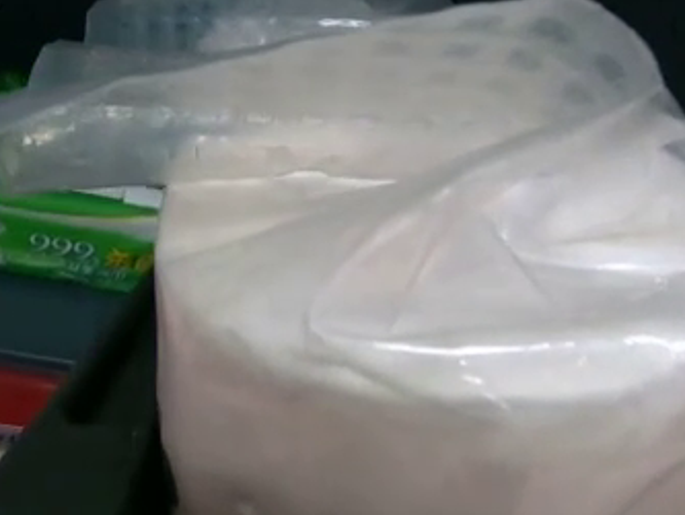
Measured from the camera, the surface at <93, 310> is 16.8 in away.
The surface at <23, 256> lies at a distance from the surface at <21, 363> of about 2.5 in.
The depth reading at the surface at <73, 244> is 15.7 in.
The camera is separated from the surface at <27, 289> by 16.8 in.
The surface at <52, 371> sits 15.9 in from the camera.
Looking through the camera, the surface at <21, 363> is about 15.9 in away.
